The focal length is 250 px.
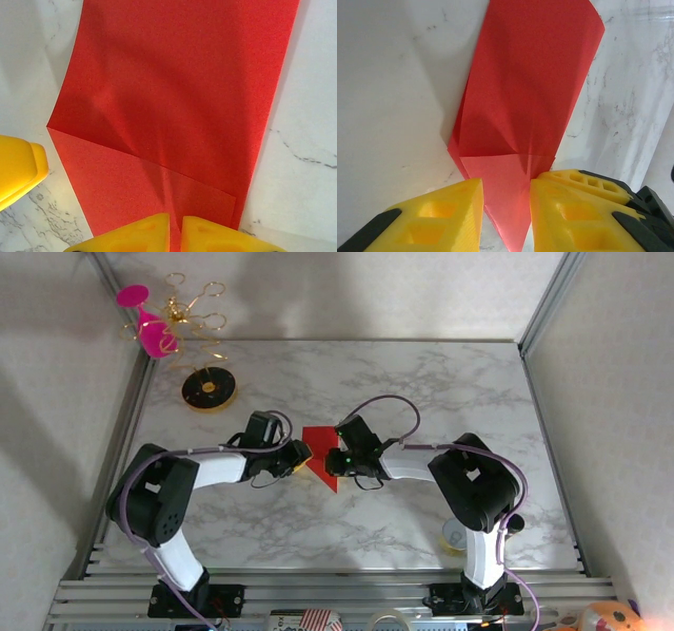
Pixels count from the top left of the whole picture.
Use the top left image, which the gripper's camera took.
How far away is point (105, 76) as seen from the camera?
4.52 inches

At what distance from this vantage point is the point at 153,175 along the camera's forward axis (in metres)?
0.100

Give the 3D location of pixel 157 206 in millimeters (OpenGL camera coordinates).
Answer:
(-4, -32, -99)

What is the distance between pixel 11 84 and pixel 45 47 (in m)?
0.037

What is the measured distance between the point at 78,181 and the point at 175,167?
5.4 cm

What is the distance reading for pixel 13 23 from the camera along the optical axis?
0.154 m

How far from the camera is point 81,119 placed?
0.121 meters

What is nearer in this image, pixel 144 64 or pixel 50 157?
pixel 144 64

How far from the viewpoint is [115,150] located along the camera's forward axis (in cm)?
11.0

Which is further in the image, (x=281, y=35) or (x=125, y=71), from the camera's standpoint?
(x=125, y=71)

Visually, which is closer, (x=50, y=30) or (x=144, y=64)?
(x=144, y=64)

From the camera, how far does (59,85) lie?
13.2 centimetres

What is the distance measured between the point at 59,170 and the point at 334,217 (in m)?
0.120

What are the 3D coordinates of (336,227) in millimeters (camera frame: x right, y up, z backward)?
(49, -29, -70)

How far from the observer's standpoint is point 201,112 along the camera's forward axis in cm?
9.0

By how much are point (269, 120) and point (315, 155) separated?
0.017 metres

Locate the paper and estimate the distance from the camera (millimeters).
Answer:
(177, 71), 96 millimeters

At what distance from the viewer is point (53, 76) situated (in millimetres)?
134
